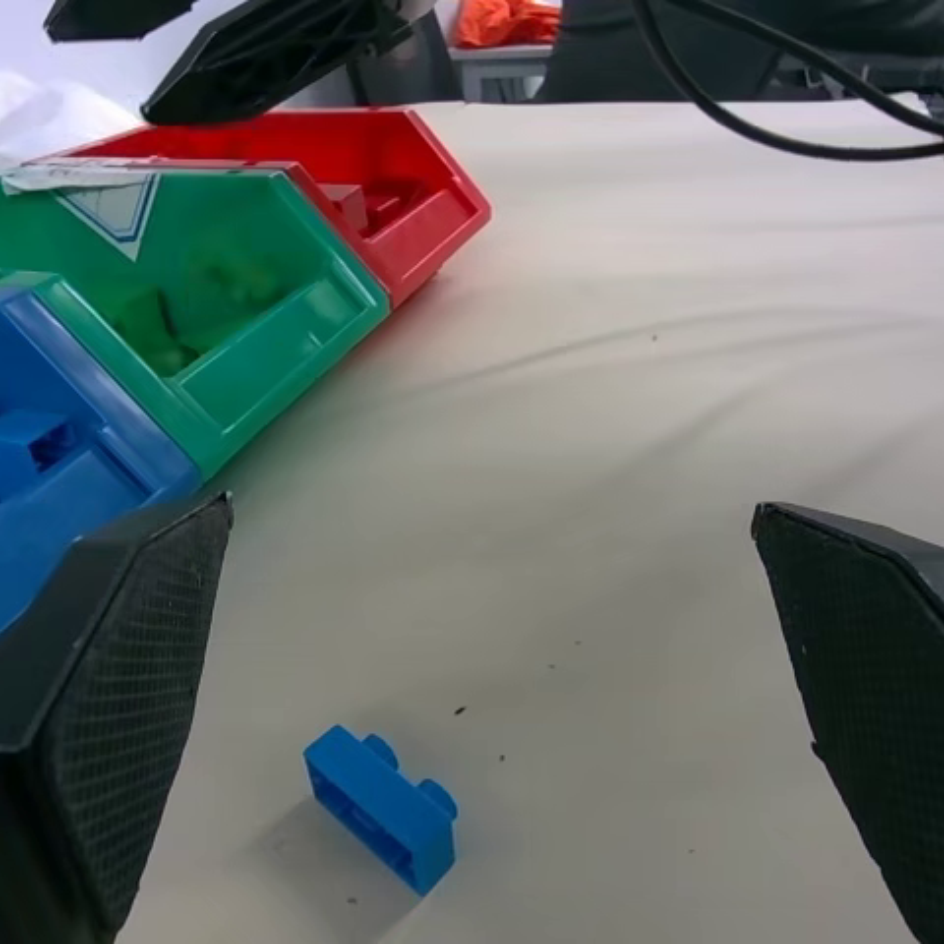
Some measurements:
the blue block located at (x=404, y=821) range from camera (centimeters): 13.5
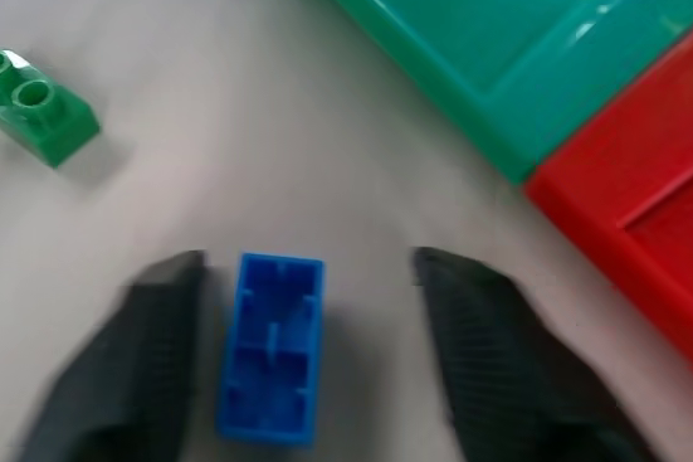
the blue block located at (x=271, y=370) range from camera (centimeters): 8.8
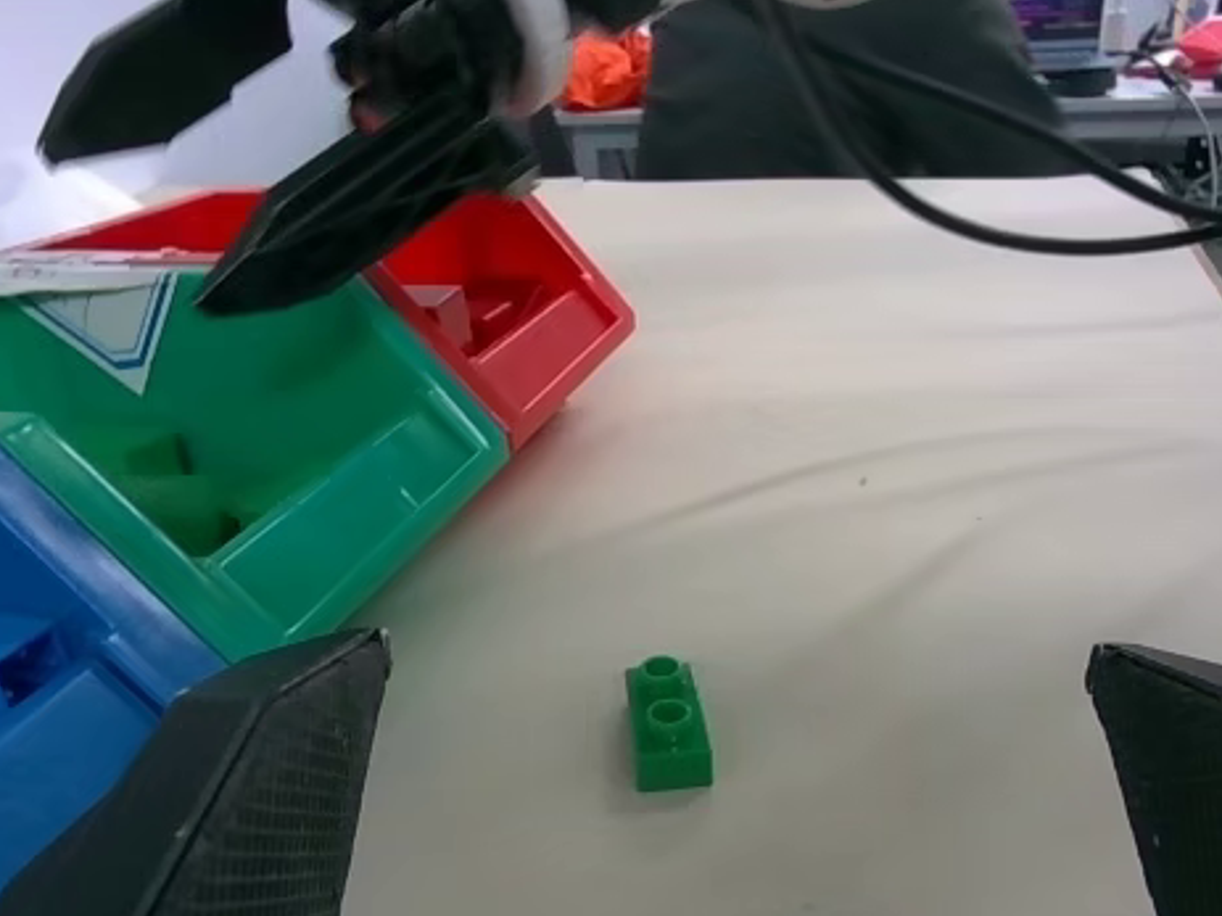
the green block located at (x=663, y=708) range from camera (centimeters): 21.1
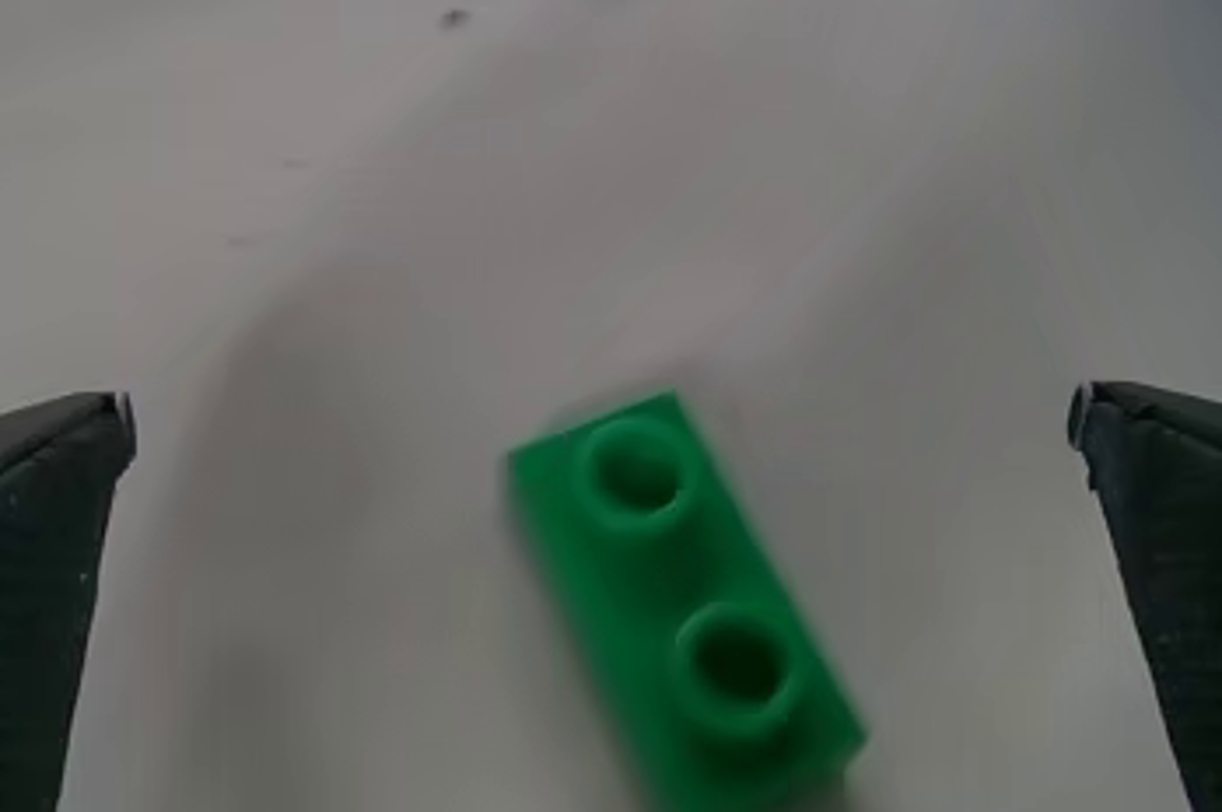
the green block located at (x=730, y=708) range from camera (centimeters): 9.9
